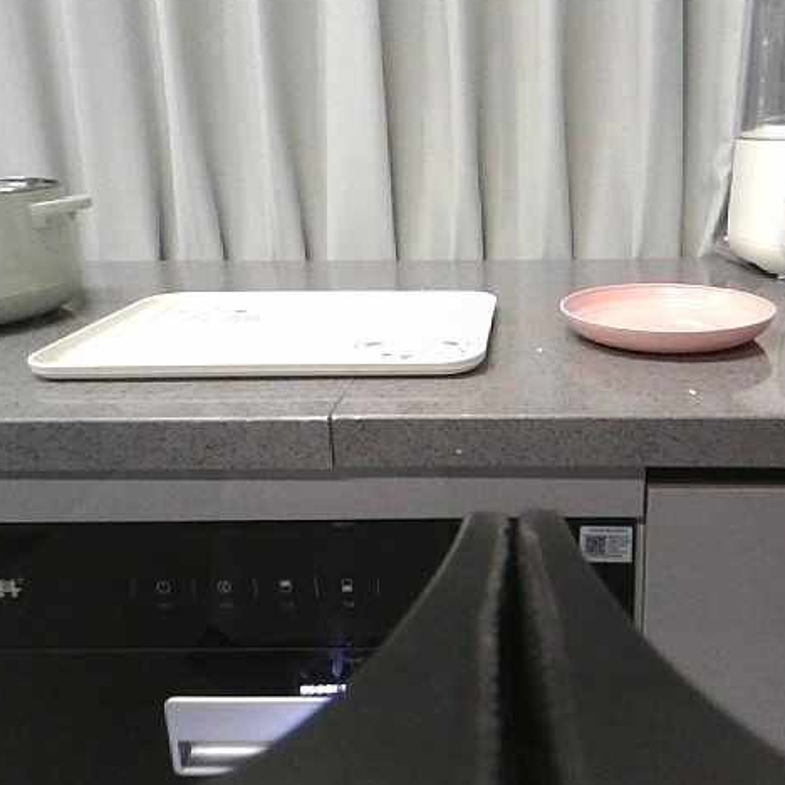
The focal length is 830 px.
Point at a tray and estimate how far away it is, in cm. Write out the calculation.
Position in the image: (230, 332)
Opposite edges: (67, 336), (488, 330)
Apparent size = sqrt((488 - 67)^2 + (336 - 330)^2) = 421 px
Real size: about 37.3 cm
Depth = focal length * real size / apparent size = 830 * 37.3 / 421 = 73.5 cm
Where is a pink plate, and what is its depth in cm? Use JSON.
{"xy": [643, 316], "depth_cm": 81.5}
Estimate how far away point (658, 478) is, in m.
0.609
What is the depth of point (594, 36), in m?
1.113
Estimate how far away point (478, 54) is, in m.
1.116
